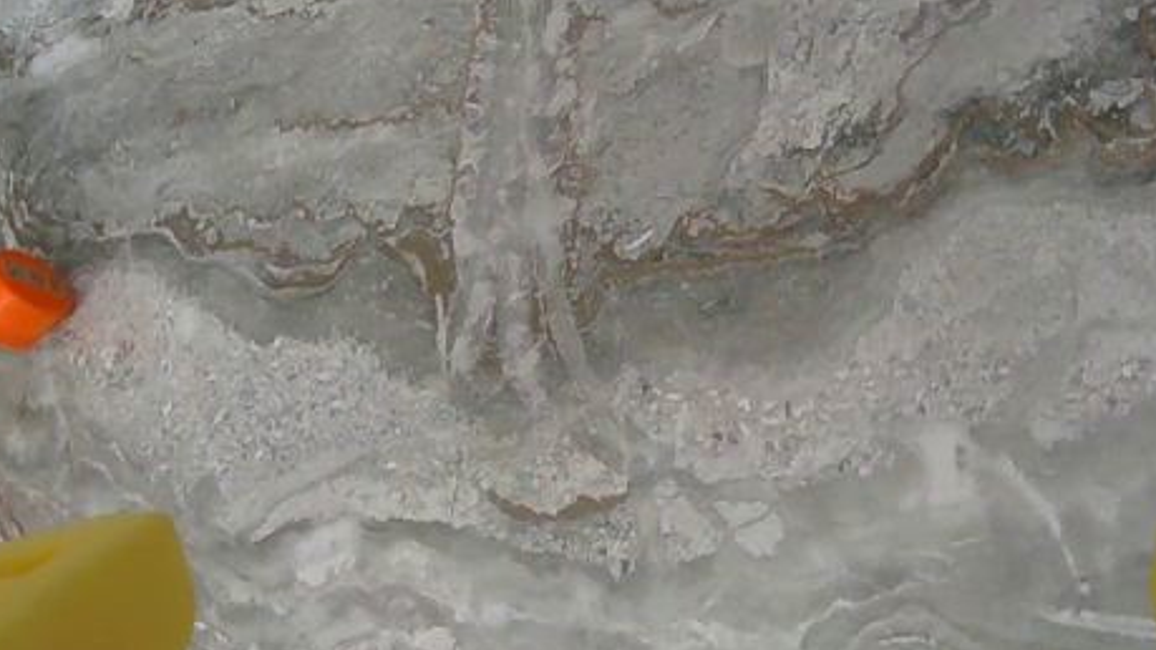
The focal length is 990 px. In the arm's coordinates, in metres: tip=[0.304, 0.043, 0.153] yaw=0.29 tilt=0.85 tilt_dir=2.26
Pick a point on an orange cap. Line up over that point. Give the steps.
Orange cap: pixel (11, 298)
Going straight down, the gripper lands at: (932, 524)
Gap right in the image ≈ -0.273 m
Gap up in the image ≈ 0.071 m
Image right, in the arm's axes = (cos(yaw), sin(yaw)) = (cos(0.29), sin(0.29)) = (0.958, 0.286)
Image up, in the arm's axes = (-sin(yaw), cos(yaw)) = (-0.286, 0.958)
Move = gap right * image right + gap up * image up = -0.273 * (0.958, 0.286) + 0.071 * (-0.286, 0.958) = (-0.282, -0.010) m
Target = tip + move = (0.304, 0.043) + (-0.282, -0.010) = (0.022, 0.033) m
Distance to move = sqrt((-0.282)^2 + (-0.010)^2) = 0.282 m
Lined up already (within 0.02 m)? 0.282 >= 0.02, so no
